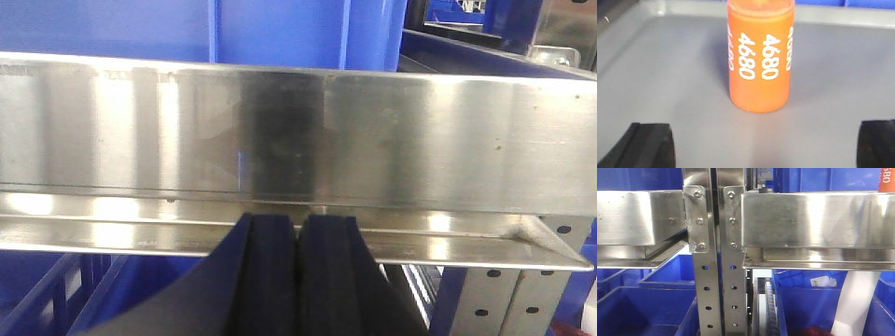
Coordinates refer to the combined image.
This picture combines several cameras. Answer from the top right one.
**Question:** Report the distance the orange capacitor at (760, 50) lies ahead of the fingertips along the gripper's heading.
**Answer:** 11.6 centimeters in the pointing direction.

